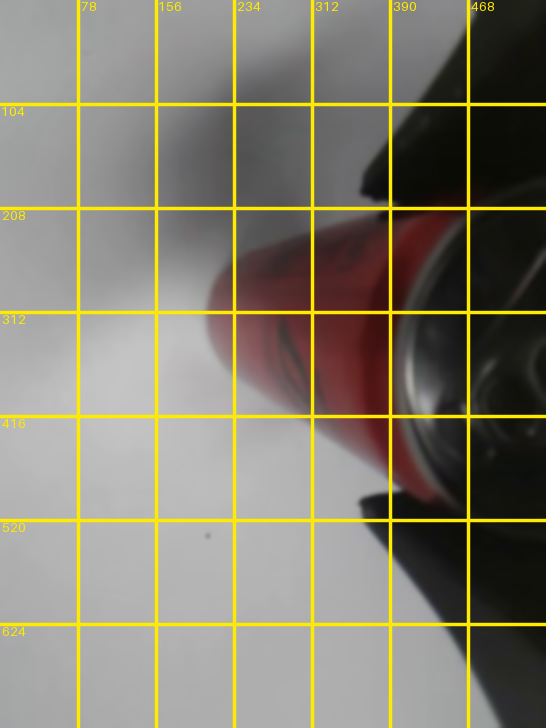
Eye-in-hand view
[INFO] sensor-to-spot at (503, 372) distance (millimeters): 84
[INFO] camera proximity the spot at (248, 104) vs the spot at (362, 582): spot at (248, 104)
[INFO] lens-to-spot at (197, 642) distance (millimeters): 215
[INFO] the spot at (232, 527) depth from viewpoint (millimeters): 213
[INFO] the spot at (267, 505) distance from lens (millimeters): 216
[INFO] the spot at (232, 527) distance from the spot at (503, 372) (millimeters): 150
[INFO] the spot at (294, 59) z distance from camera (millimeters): 202
